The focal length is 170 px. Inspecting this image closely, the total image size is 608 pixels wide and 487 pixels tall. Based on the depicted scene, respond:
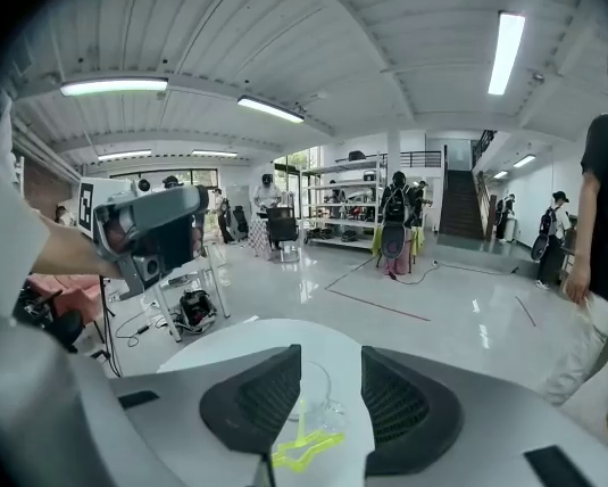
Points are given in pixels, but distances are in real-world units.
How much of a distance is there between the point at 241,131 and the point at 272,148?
4.120 feet

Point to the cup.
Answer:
(325, 388)

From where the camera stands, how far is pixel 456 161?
220.85 inches

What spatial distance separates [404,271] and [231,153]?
510.7cm

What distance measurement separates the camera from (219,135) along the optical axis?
12.922 ft

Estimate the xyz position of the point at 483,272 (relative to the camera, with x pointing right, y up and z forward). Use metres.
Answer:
(3.115, -0.424, 2.015)

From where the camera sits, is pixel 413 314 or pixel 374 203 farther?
pixel 374 203

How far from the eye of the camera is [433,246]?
3.60 m

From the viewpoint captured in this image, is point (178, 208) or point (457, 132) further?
point (457, 132)

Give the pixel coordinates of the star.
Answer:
[305,448]

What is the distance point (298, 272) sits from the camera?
2.79m

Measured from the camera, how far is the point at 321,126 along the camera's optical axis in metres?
3.67

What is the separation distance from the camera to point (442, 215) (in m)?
4.80

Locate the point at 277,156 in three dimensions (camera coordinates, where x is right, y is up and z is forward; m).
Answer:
(-0.891, 2.823, 5.406)

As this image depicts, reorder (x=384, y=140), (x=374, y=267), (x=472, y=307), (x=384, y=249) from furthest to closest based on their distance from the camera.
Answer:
1. (x=384, y=140)
2. (x=374, y=267)
3. (x=384, y=249)
4. (x=472, y=307)

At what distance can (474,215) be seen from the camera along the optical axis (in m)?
4.15

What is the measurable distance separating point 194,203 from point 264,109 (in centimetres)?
313.3

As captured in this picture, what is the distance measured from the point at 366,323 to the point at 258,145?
521.4 centimetres

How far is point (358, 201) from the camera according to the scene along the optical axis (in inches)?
139.73
